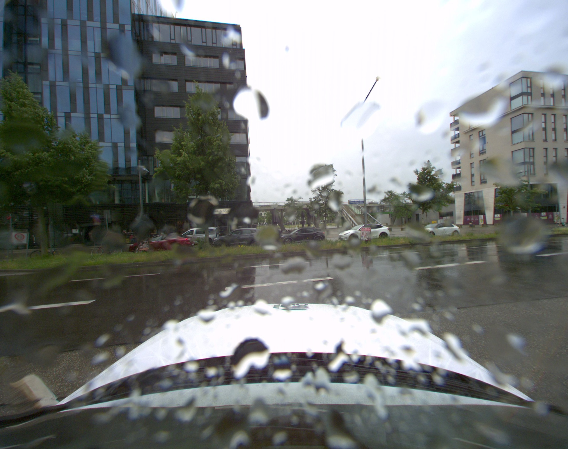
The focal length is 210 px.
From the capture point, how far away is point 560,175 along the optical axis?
35.9m

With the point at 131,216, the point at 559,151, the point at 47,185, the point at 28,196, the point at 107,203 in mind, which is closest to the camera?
the point at 47,185

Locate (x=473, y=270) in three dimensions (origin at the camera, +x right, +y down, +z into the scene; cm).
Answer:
(550, 138, 629)

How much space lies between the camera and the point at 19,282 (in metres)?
12.3

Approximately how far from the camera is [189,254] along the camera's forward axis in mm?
11769

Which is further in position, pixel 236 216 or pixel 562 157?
pixel 562 157

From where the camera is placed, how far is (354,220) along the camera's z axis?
3736 centimetres

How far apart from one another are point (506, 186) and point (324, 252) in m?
19.3

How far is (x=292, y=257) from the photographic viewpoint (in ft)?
41.1

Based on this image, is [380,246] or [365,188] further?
[365,188]

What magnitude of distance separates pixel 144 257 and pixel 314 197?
1181cm

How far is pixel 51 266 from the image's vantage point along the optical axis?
1060 cm

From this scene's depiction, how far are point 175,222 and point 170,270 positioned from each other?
2524cm

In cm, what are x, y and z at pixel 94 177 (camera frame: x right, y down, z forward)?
(-1297, -300, 1424)

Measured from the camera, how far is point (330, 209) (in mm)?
15719

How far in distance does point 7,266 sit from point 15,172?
16.3 feet

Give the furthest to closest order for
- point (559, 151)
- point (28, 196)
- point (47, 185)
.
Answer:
point (559, 151) > point (28, 196) > point (47, 185)

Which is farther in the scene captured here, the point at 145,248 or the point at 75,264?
the point at 145,248

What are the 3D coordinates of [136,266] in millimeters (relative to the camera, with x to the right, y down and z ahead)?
(-7656, 2172, 10716)

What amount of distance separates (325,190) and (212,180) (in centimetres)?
816

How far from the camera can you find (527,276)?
17.7 feet

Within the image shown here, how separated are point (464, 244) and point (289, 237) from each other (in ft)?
43.7

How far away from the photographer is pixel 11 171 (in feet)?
37.2
